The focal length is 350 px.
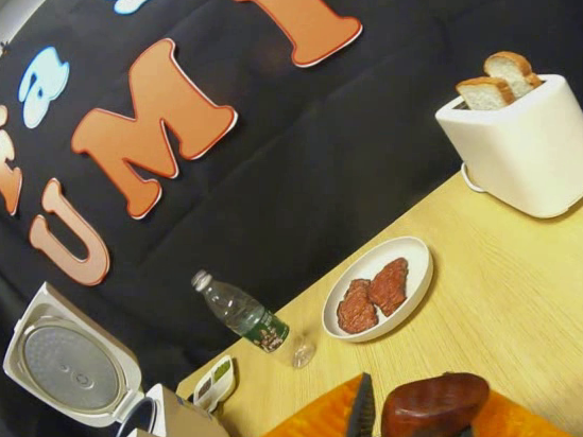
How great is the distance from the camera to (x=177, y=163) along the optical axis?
0.705m

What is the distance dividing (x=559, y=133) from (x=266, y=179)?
1.807 ft

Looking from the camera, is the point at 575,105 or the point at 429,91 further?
the point at 429,91

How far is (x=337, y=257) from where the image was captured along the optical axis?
29.46 inches

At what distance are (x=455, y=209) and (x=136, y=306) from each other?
86.3cm

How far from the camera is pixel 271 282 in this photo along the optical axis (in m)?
0.790

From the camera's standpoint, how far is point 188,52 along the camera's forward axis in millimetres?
618

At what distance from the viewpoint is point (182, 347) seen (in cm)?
92.3

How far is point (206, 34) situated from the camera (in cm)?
60.3

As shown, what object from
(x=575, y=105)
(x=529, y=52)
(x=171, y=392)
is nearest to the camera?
(x=575, y=105)

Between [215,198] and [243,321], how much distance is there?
1.171ft

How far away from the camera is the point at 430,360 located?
0.299m

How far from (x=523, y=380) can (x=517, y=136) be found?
255 mm

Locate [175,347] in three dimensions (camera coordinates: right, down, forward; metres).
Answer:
(-0.381, 0.424, 0.930)

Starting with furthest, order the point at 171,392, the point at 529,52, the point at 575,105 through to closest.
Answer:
the point at 529,52 → the point at 171,392 → the point at 575,105

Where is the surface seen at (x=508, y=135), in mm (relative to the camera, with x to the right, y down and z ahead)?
(199, -94, 264)

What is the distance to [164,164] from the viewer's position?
70.7 centimetres

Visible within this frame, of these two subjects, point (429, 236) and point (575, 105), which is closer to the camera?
point (575, 105)

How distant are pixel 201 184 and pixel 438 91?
0.537 meters

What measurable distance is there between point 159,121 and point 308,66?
33.7cm

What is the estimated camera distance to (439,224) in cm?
50.5

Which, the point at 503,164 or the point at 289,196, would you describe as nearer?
the point at 503,164

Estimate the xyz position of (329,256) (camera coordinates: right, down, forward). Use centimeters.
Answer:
(8.4, 9.5, 74.8)
